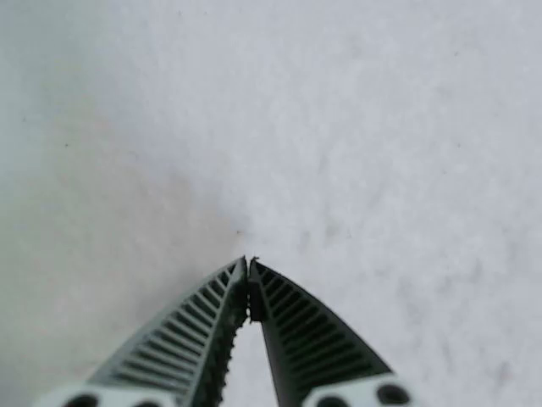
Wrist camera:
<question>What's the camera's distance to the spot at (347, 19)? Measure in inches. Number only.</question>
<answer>5.5</answer>
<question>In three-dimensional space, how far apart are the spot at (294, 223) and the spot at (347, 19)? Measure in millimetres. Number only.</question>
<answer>77</answer>
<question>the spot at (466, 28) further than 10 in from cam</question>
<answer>No.</answer>
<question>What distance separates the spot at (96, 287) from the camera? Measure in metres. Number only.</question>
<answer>0.141</answer>
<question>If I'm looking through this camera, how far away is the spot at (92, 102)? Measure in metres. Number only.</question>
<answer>0.141</answer>
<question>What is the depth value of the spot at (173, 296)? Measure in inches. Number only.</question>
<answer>5.5</answer>
